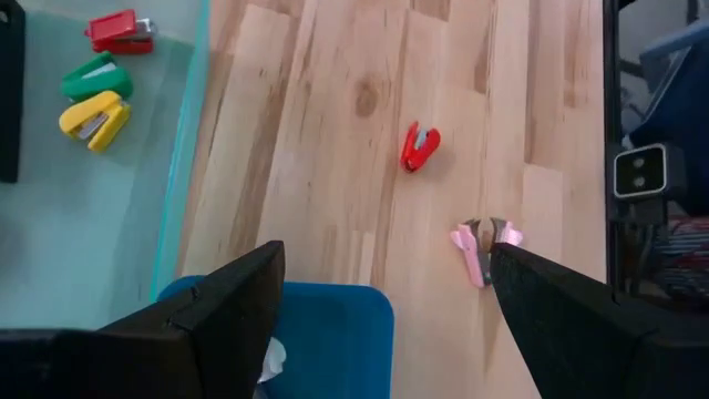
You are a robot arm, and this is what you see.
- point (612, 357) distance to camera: 6.3 centimeters
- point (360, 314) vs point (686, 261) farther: Point (686, 261)
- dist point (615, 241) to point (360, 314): 26.5 centimeters
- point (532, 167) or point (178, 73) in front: Point (178, 73)
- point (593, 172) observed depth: 35.4 centimeters
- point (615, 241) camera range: 34.3 centimeters
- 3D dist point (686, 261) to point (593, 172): 11.0 centimeters
